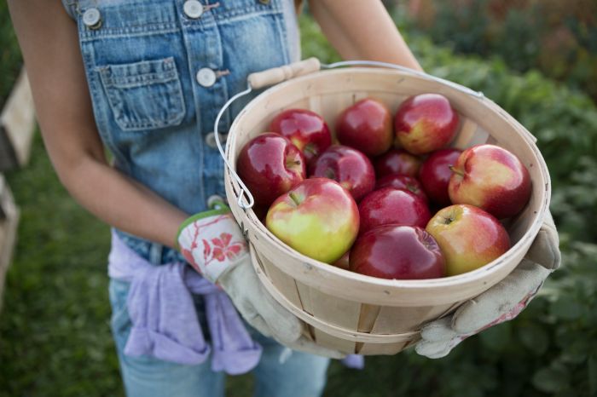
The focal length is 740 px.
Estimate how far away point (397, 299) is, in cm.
59.3
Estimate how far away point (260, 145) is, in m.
0.714
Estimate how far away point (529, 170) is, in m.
0.714
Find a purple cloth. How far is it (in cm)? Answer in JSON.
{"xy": [180, 318], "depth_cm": 82.7}
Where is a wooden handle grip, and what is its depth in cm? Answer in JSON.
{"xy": [282, 73], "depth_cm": 74.3}
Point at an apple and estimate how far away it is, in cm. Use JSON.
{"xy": [397, 254], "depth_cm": 64.5}
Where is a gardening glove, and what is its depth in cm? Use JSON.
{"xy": [239, 276], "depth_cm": 70.6}
